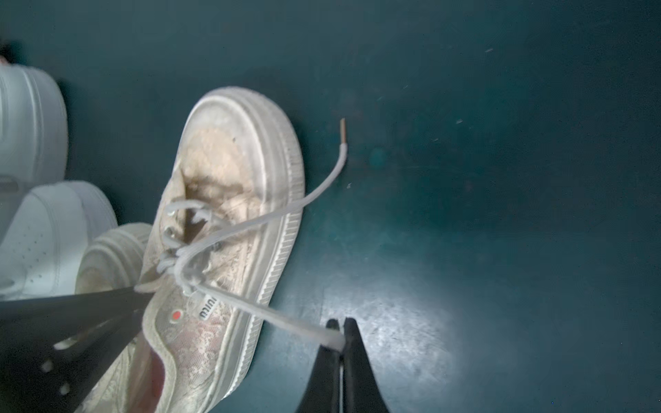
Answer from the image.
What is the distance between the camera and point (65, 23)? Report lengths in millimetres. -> 298 mm
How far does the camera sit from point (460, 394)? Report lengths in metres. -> 0.163 m
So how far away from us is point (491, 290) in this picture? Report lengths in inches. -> 6.1 in
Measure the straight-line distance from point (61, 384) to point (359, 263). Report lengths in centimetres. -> 19.7 cm
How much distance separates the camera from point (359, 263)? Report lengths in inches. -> 7.2 in
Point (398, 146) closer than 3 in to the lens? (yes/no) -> no
